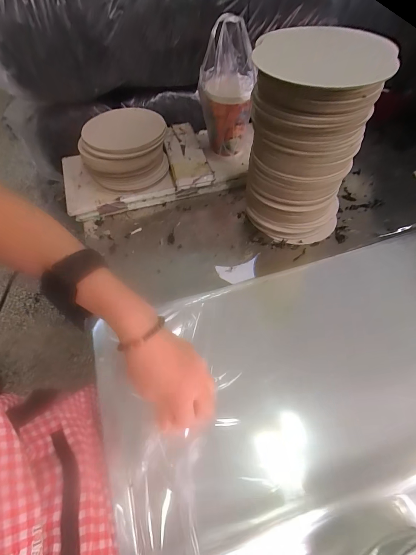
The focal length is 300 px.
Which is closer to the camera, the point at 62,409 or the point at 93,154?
the point at 62,409

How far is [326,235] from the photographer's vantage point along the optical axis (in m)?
0.495

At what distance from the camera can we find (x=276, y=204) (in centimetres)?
45.5

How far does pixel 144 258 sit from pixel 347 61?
392mm

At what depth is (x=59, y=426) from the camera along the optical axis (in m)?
0.285

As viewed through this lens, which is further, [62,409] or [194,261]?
[194,261]

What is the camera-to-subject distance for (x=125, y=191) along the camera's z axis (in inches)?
21.14

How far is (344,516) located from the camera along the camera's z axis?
28.5cm

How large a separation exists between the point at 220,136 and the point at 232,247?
23.3cm

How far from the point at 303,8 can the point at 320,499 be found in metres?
0.700

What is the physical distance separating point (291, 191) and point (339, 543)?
1.313ft

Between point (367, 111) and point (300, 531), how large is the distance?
0.446 metres

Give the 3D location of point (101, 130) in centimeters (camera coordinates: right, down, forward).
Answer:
(-22.0, -30.3, 60.8)

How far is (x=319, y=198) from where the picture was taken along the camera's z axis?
0.439 metres

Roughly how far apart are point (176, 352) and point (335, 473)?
0.207 metres

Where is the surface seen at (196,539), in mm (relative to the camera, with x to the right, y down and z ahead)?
(-10, 242, 273)

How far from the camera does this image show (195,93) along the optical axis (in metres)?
0.639

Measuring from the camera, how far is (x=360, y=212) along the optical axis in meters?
0.530

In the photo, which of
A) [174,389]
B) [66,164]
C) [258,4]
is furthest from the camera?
[66,164]

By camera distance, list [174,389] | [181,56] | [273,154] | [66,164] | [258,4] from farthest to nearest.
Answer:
[66,164] > [181,56] > [258,4] > [273,154] > [174,389]

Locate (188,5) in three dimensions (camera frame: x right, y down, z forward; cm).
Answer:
(-3.1, -43.1, 46.7)

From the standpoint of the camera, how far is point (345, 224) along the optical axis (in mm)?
513

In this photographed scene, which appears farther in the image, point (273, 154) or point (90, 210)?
point (90, 210)
